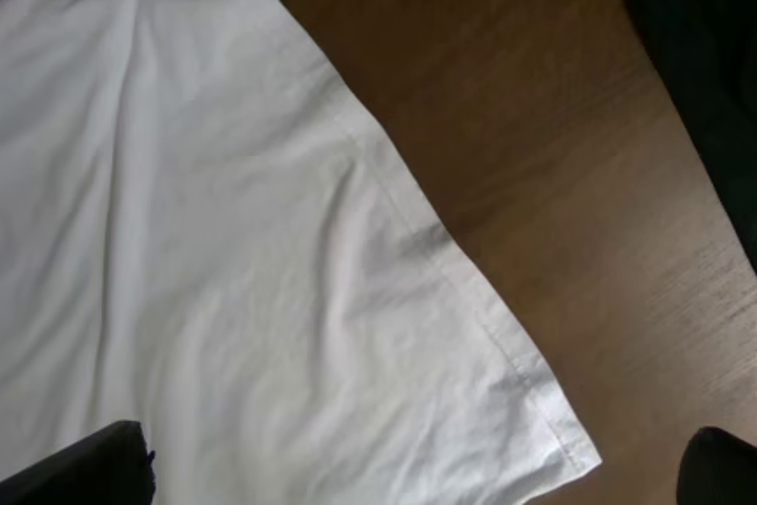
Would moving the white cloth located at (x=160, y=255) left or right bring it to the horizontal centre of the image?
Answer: Right.
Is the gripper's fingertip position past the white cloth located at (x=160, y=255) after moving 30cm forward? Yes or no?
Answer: Yes.
